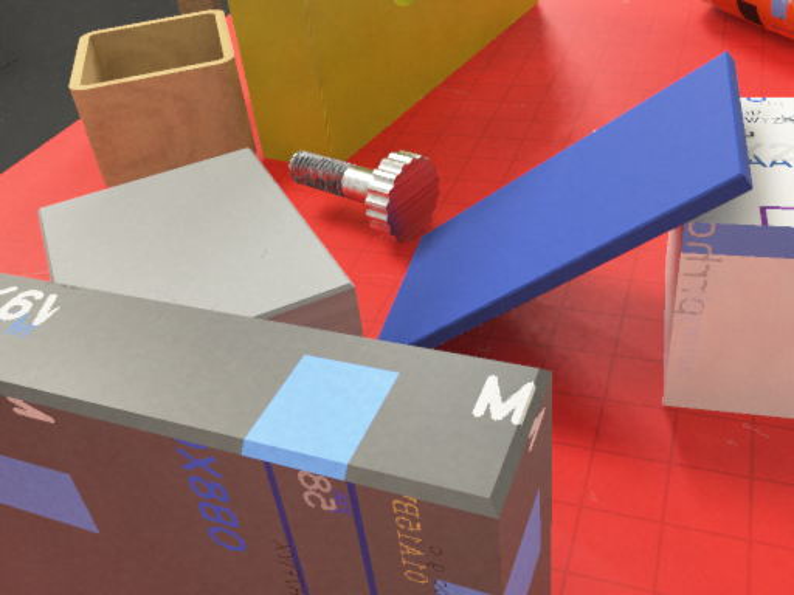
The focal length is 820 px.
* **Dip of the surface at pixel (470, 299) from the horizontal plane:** 35°
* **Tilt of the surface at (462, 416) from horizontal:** 0°
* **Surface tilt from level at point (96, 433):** 90°
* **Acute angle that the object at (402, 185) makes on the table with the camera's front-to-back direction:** 48°
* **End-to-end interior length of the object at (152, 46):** 2.5 inches
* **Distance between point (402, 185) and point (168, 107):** 4.4 inches
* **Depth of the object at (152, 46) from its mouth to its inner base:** 1.4 inches
